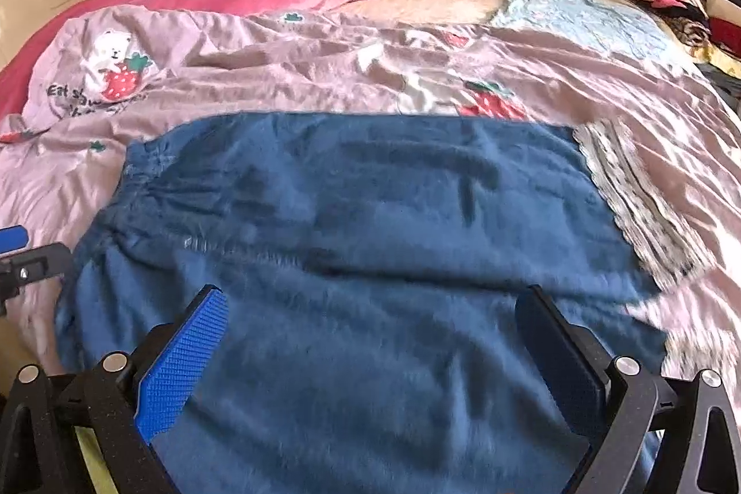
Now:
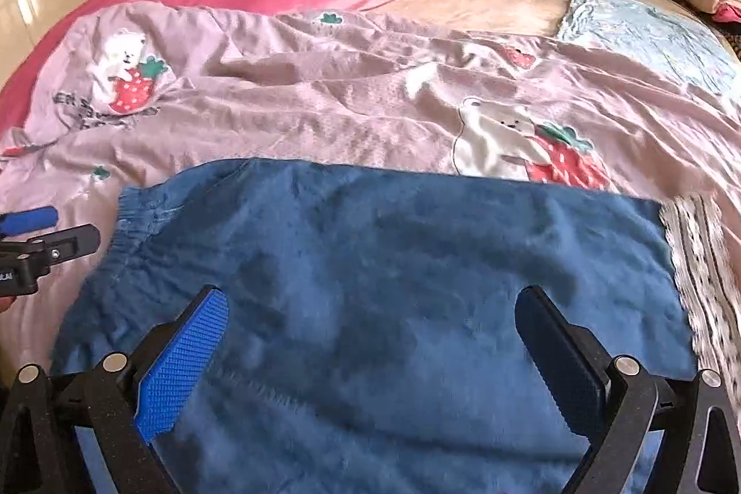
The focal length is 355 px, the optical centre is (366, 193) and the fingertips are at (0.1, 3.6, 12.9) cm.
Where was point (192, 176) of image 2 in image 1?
[188, 129]
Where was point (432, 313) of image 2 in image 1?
[388, 197]
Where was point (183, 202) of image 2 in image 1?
[181, 151]
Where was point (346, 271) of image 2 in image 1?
[319, 179]
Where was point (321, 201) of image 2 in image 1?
[295, 137]
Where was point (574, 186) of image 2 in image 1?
[496, 119]
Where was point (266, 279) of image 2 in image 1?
[257, 185]
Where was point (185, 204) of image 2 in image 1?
[183, 150]
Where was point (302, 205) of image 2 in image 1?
[281, 140]
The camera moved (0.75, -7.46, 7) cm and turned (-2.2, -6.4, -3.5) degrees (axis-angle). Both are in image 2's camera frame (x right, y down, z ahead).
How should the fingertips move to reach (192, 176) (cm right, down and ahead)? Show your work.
Match in image 1: (188, 129)
Lens distortion: too large to triangulate
Depth by eye ≈ 27.3 cm
Right of the camera ≈ -14.7 cm
Down from the camera ≈ -1.5 cm
From the fingertips = (right, down, depth) − fingertips = (-14.7, -1.5, 27.3) − (0.1, 3.6, 12.9) = (-14.8, -5.1, 14.4) cm
If I closed now, would that point be between the fingertips? no
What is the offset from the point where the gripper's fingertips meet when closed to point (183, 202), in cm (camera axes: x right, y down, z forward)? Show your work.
Match in image 1: (181, 151)
Lens distortion: too large to triangulate
Depth by eye ≈ 26.9 cm
Right of the camera ≈ -15.4 cm
Down from the camera ≈ 0.8 cm
From the fingertips = (right, down, depth) − fingertips = (-15.4, 0.8, 26.9) − (0.1, 3.6, 12.9) = (-15.5, -2.8, 14.0) cm
If I closed now, would that point be between the fingertips? no
